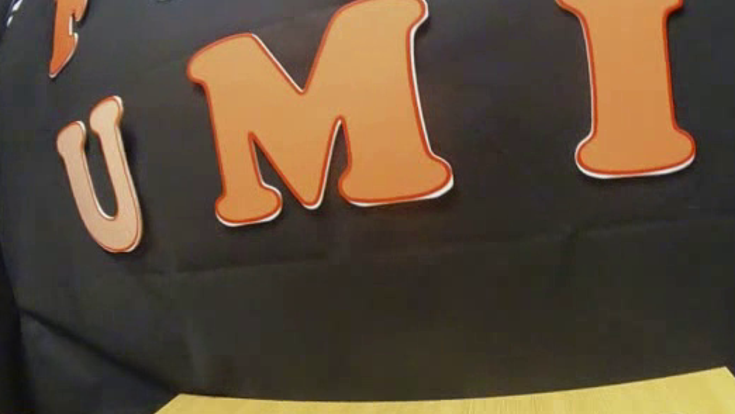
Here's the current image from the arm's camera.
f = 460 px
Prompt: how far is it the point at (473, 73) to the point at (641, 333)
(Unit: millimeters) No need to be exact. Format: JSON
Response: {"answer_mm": 471}

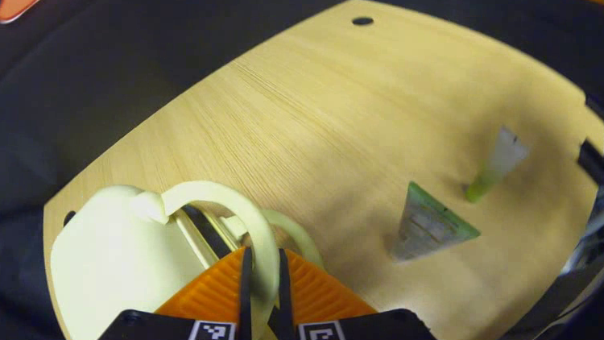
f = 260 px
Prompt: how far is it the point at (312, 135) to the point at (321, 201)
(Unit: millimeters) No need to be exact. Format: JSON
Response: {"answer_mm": 102}

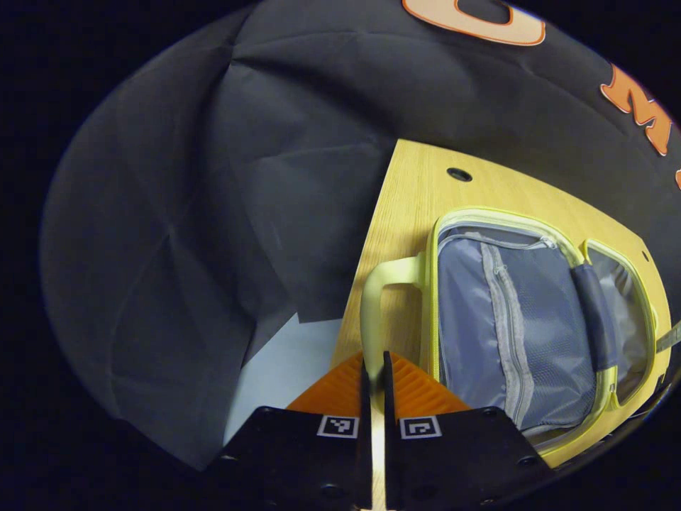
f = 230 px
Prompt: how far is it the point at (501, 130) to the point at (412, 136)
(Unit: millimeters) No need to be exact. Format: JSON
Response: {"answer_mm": 220}

